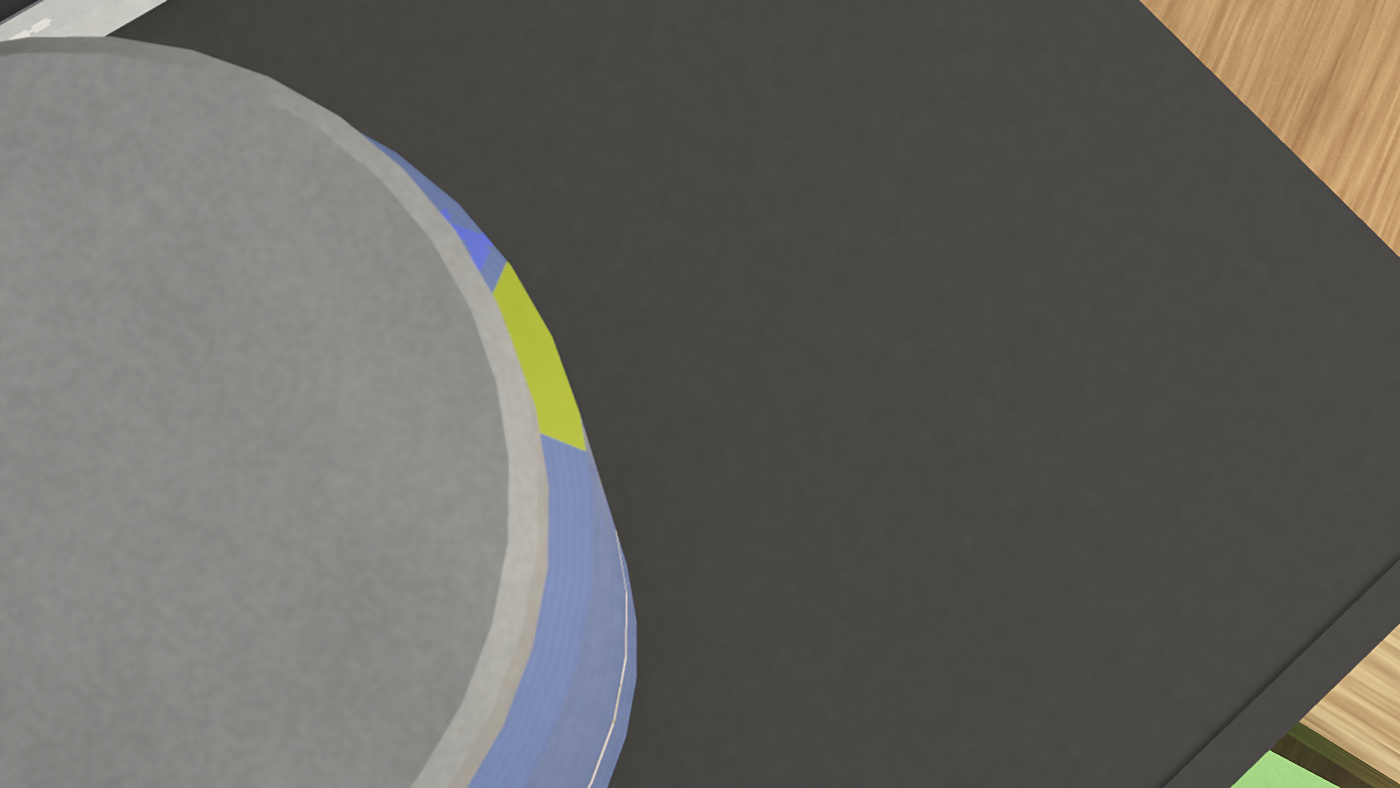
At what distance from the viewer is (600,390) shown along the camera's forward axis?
12.12 inches

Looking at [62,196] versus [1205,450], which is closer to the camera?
[62,196]

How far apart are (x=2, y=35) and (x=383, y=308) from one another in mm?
147

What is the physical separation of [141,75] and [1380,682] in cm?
46.9

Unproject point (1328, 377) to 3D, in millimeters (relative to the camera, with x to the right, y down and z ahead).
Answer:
(79, -2, 307)

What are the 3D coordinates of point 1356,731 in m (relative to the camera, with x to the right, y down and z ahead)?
(0.154, 0.079, 0.574)

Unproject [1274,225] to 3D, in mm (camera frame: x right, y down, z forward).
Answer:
(73, -21, 311)

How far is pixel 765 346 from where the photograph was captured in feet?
1.013

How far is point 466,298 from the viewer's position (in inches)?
7.21

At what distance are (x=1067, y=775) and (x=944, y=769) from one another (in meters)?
0.015

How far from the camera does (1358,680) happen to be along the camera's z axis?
0.597 metres

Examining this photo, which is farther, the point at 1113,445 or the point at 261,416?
the point at 1113,445

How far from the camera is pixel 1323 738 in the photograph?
576mm

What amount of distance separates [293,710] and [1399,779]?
44.5 centimetres

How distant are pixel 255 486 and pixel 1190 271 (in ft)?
0.532

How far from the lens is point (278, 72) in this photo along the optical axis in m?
0.317

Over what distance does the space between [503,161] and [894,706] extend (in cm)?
8.5

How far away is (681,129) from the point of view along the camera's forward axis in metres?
0.315

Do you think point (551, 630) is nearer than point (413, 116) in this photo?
Yes

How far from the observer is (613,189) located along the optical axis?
31.3cm

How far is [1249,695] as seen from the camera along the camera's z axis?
0.300 m
